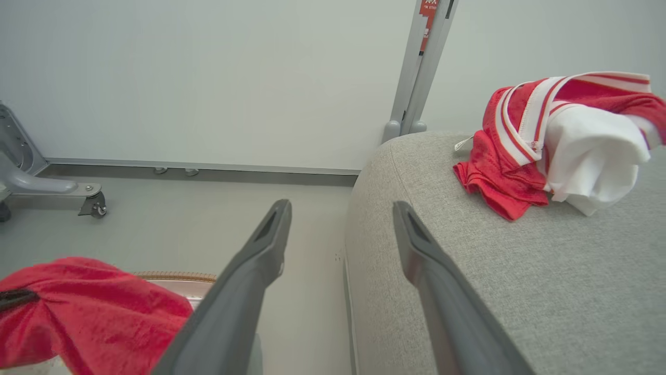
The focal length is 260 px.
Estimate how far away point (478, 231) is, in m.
0.23
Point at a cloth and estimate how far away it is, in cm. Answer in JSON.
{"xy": [565, 149], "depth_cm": 20.8}
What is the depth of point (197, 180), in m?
0.77
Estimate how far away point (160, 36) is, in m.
0.51
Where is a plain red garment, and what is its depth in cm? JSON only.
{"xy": [500, 173], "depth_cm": 24.5}
